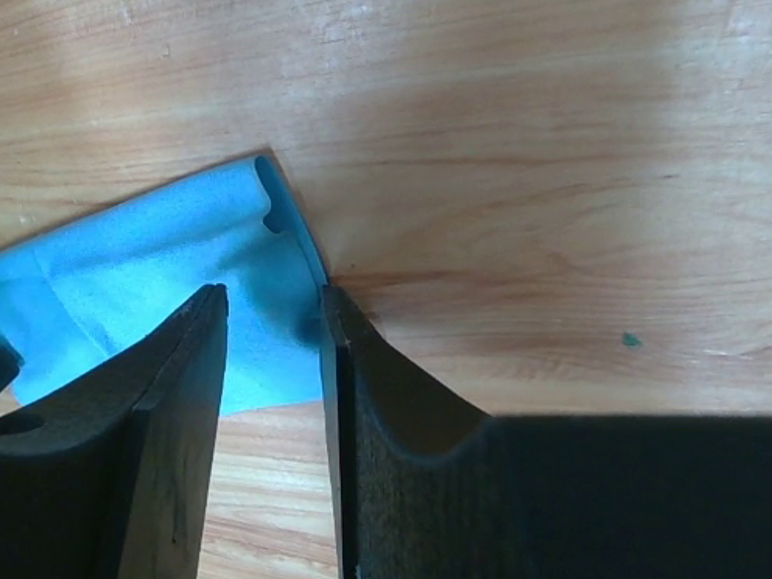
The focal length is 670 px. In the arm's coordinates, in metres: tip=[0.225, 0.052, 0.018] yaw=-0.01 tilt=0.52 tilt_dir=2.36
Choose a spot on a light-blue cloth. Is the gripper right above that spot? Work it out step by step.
Light-blue cloth: pixel (83, 287)
Going straight down, the gripper lands at: (280, 289)
Offset right in the picture ≈ -0.057 m
Offset up in the picture ≈ -0.015 m
Picture right, in the arm's axes = (cos(yaw), sin(yaw)) = (cos(-0.01), sin(-0.01)) = (1.000, -0.010)
Picture up, in the arm's axes = (-sin(yaw), cos(yaw)) = (0.010, 1.000)
Move = offset right × picture right + offset up × picture up = -0.057 × (1.000, -0.010) + (-0.015) × (0.010, 1.000) = (-0.057, -0.014) m
New position = tip + move = (0.225, 0.052) + (-0.057, -0.014) = (0.168, 0.038) m
Length of the move = √((-0.057)² + (-0.014)²) = 0.059 m
Lined up (within 0.02 m)? 0.059 ≥ 0.02, so no
